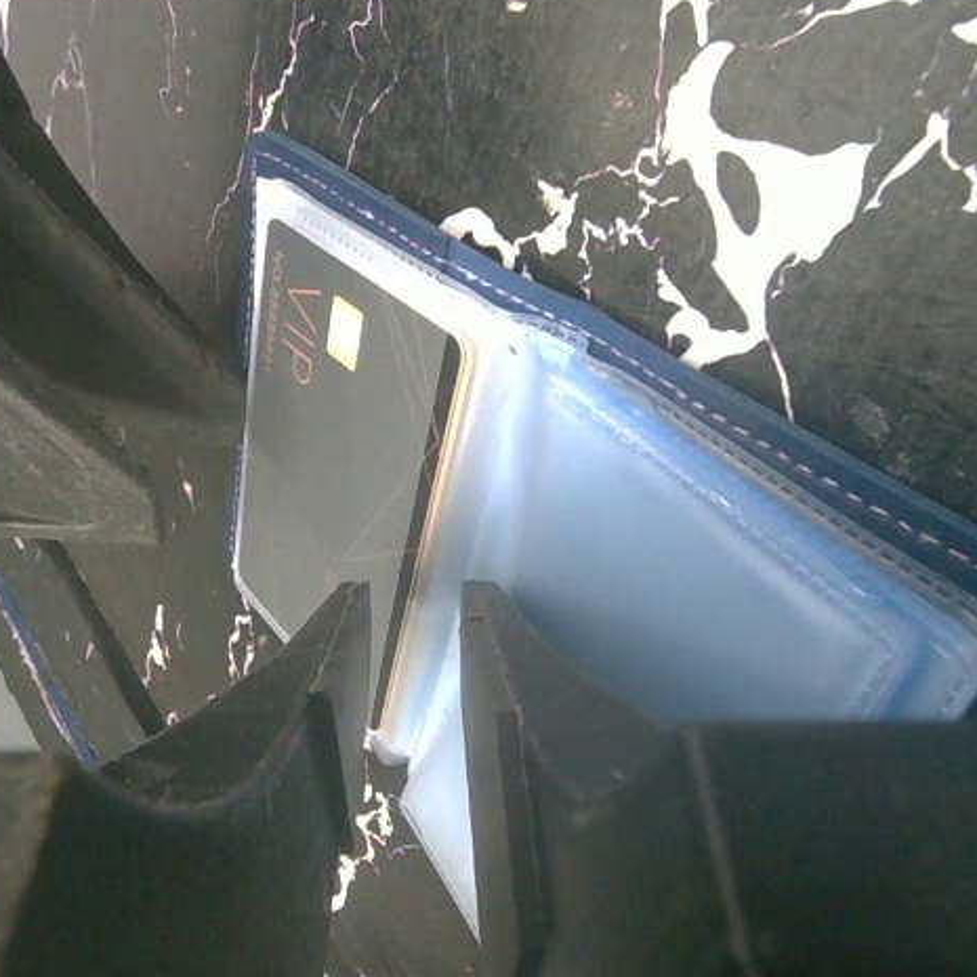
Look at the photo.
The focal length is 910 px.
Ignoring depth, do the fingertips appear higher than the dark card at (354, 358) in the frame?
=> No.
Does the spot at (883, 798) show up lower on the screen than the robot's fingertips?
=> Yes.
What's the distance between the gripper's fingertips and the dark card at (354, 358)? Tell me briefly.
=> From the fingertips, the distance to the dark card at (354, 358) comes to 3.9cm.
